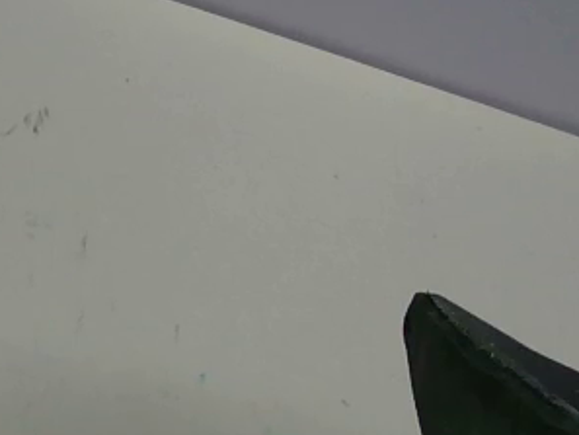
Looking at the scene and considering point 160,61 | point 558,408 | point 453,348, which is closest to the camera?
point 558,408

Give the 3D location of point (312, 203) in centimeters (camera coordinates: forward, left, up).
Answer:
(61.4, -1.8, 1.1)

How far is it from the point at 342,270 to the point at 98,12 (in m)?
0.291

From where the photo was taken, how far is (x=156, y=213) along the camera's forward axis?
54.5cm

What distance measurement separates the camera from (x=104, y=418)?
0.453 metres

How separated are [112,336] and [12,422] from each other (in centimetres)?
8.3

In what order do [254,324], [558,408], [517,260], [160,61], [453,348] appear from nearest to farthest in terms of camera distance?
[558,408] < [453,348] < [254,324] < [160,61] < [517,260]

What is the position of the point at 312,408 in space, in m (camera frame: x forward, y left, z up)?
(0.518, -0.015, -0.129)

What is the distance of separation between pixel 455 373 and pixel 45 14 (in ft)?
1.824

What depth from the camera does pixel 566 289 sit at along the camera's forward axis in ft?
2.243

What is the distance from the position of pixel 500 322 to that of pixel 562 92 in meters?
0.269

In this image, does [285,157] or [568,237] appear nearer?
[285,157]

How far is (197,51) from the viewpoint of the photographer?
64.8 centimetres

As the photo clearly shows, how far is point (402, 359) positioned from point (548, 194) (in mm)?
268

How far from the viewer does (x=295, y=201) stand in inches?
23.89

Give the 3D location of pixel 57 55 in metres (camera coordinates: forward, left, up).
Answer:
(0.581, 0.181, 0.126)

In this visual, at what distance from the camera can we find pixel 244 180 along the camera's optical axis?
595mm

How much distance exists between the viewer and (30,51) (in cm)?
57.3

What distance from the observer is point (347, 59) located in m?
0.727

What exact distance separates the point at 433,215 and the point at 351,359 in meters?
0.171

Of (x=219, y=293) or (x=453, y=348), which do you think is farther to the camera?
(x=219, y=293)

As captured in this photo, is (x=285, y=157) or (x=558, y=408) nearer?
(x=558, y=408)

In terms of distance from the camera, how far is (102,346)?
1.564ft
